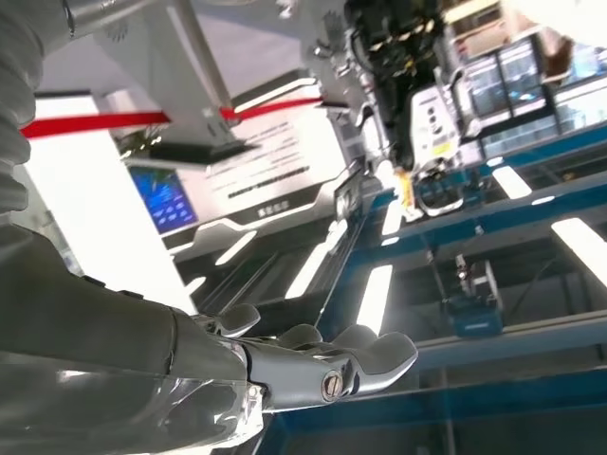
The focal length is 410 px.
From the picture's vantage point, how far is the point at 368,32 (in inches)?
80.06

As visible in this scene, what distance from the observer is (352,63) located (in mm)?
2038

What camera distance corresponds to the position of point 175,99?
141.3 cm

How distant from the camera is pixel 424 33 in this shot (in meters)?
2.115

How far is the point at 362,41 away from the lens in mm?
2049

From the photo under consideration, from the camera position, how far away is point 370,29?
203.2 cm
